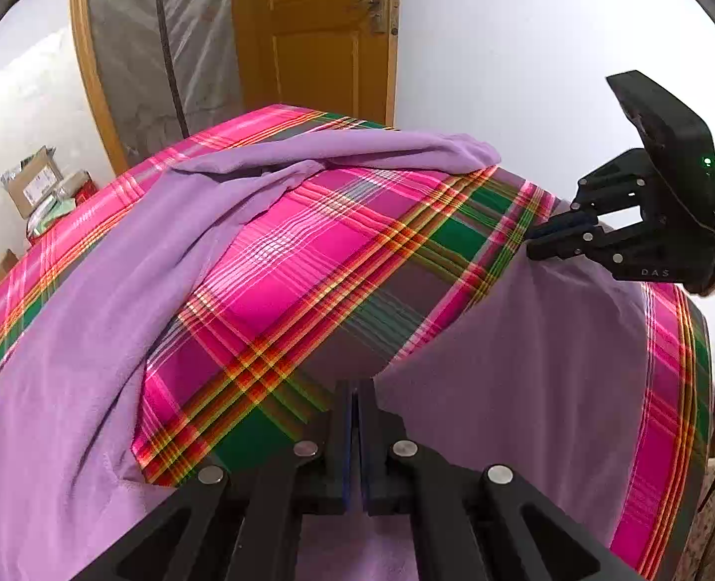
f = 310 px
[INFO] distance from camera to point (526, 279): 18.5cm.
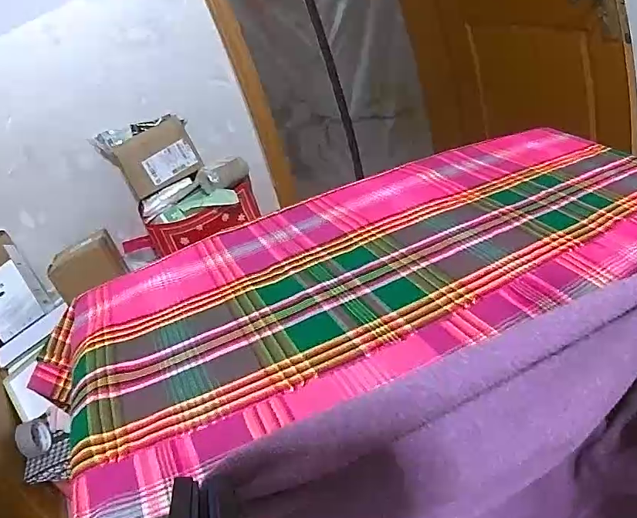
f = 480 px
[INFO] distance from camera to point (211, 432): 28.3cm.
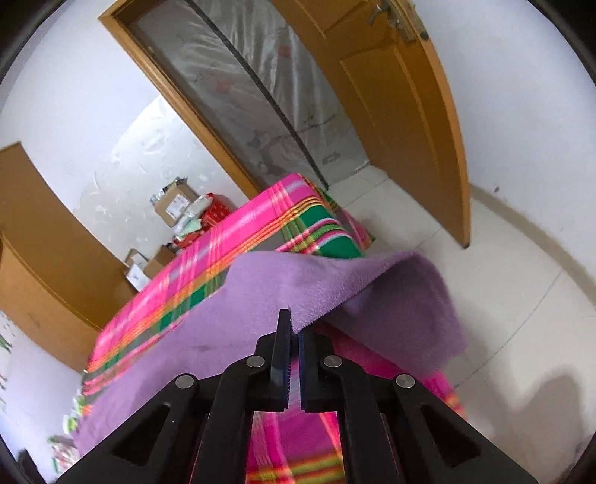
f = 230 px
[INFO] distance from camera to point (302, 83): 116.6cm.
